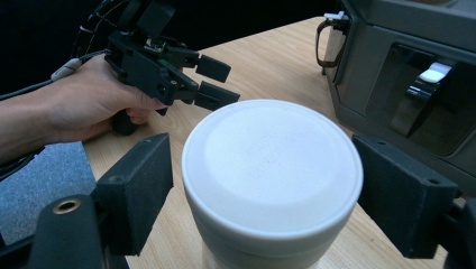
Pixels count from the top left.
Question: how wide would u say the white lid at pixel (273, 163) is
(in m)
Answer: 0.042 meters

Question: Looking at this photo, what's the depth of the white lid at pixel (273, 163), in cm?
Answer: 5.3 centimeters

